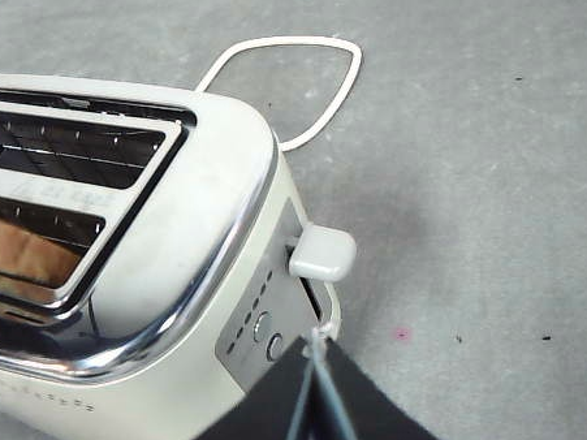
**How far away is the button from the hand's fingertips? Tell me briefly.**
0.148m from the fingertips.

